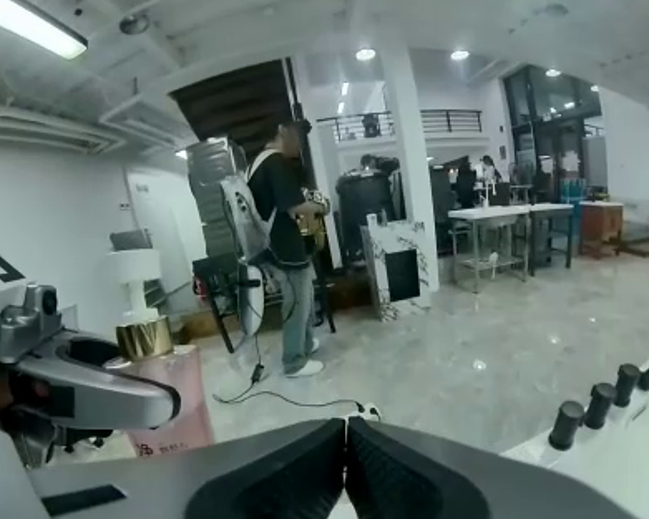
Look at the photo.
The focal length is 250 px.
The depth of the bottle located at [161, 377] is 0.14m.
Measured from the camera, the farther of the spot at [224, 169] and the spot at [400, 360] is the spot at [224, 169].
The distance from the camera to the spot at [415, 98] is 2.12m.
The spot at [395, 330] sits 1.88m from the camera.
